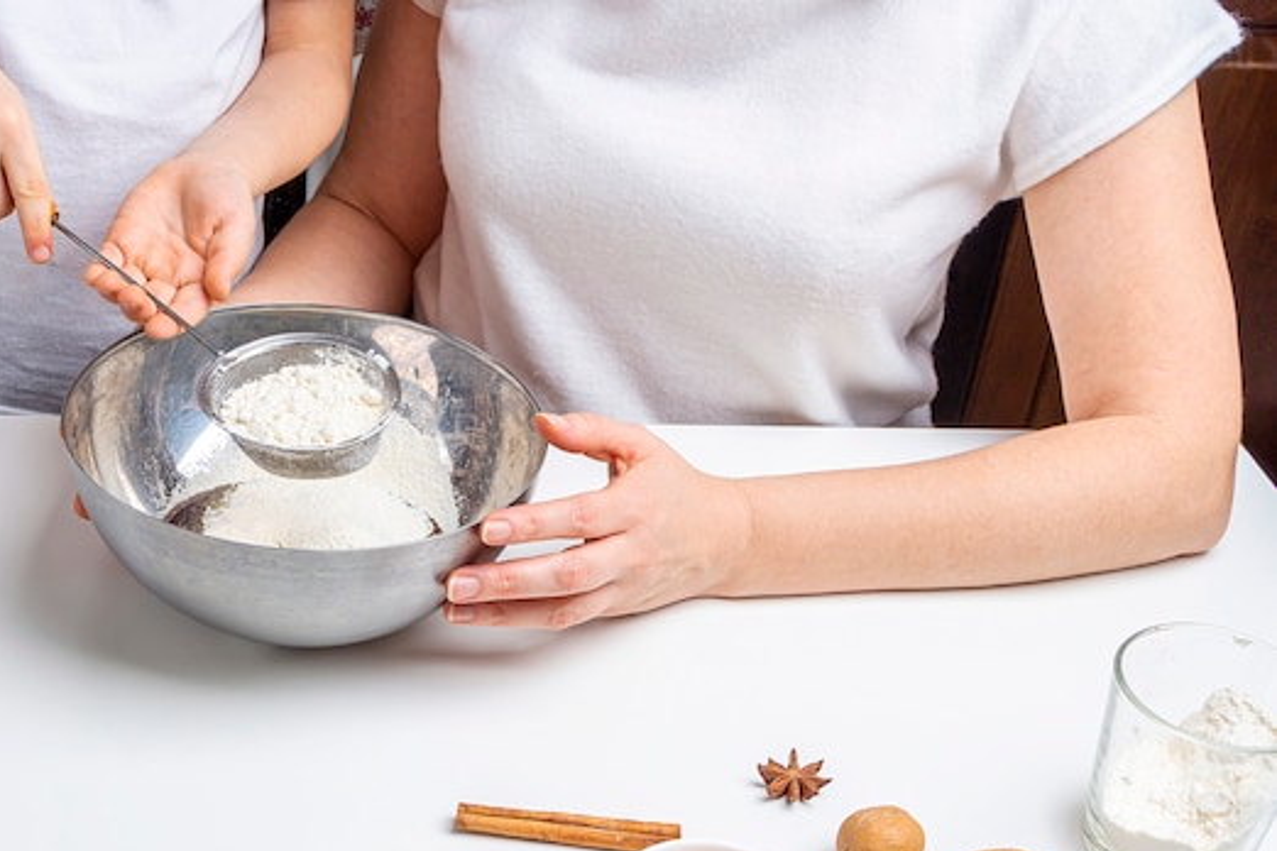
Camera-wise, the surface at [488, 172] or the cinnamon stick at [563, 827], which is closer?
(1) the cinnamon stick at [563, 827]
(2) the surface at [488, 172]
(1) the cinnamon stick at [563, 827]
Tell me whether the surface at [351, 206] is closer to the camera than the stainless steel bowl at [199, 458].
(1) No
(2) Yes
(1) No
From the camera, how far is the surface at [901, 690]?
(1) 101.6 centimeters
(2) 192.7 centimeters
(1) 101.6 centimeters
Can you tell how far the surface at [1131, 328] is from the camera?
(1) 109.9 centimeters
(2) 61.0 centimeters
(1) 109.9 centimeters
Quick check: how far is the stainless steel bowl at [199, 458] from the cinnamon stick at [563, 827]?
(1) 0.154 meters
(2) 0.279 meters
(2) 0.279 meters
